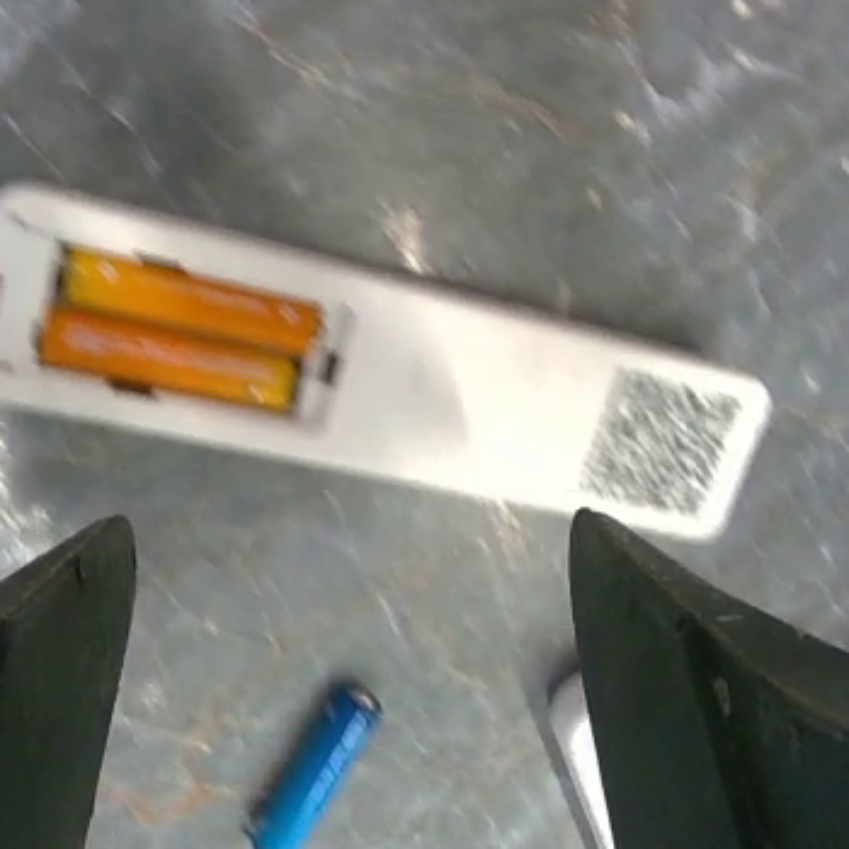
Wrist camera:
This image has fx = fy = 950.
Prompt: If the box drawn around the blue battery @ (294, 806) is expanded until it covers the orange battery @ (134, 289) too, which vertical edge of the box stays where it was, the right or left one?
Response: right

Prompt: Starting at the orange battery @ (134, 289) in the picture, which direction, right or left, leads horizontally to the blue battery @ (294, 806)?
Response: right

